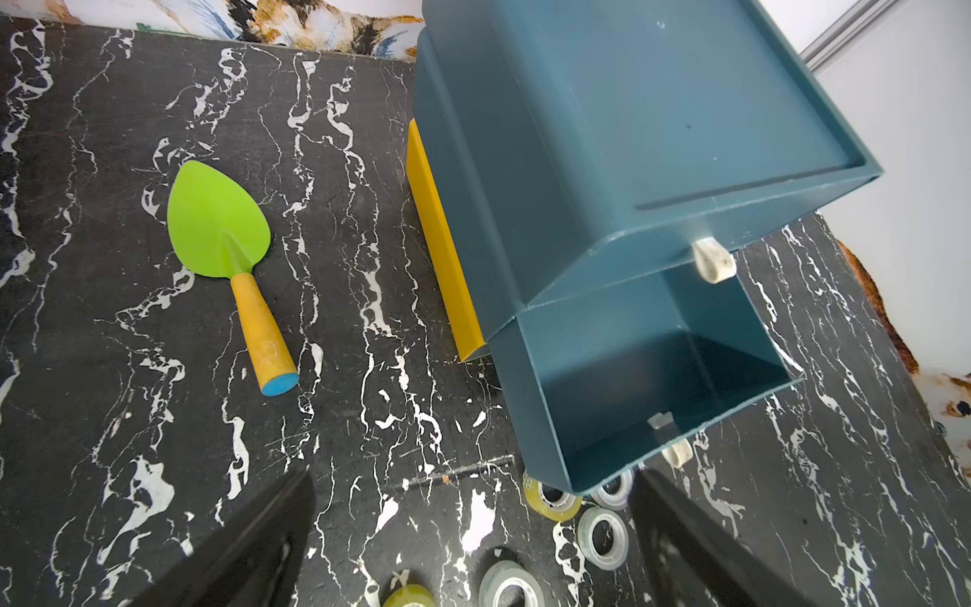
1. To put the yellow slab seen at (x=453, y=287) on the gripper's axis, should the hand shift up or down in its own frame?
The gripper should go down.
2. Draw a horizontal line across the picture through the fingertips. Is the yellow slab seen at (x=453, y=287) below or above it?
The yellow slab seen at (x=453, y=287) appears above the fingertips in the picture.
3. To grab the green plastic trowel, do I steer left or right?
Left for the green plastic trowel.
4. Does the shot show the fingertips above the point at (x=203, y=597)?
Yes.
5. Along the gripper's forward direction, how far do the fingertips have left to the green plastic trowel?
0.229 m in the pointing direction.
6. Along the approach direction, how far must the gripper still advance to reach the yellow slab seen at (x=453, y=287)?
Approx. 0.186 m.
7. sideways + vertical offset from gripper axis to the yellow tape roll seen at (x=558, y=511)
Just 0.068 m right and 0.185 m down.
